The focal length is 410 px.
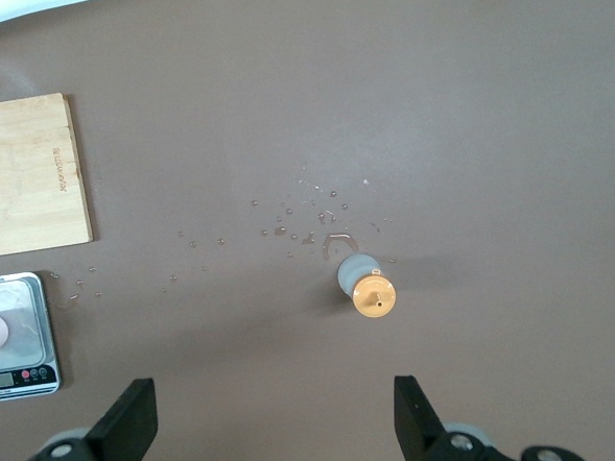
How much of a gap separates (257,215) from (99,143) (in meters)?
0.28

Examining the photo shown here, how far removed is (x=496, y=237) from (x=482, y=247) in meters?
0.03

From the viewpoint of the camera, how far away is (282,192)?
0.65m

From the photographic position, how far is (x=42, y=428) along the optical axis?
2.226 ft

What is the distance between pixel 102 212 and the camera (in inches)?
25.85

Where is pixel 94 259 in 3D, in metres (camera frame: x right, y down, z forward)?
(-0.353, 0.048, 0.662)

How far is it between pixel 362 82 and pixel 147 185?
38.3cm

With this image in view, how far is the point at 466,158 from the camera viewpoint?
0.65 metres

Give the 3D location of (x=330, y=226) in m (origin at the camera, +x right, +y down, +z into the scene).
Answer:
(0.037, -0.006, 0.656)

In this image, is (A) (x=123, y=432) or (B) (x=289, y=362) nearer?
(A) (x=123, y=432)

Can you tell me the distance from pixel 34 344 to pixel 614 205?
0.96 metres

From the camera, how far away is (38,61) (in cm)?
64.2

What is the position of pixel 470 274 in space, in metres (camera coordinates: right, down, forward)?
(0.265, 0.073, 0.659)

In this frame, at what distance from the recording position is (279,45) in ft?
2.10

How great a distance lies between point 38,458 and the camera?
0.10 metres

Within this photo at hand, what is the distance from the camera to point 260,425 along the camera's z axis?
2.216ft

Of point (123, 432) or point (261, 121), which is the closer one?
point (123, 432)

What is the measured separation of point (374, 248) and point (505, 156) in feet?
0.84

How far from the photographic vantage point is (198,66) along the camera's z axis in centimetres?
64.3

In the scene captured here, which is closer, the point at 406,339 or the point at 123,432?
the point at 123,432

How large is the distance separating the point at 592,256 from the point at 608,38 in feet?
1.13
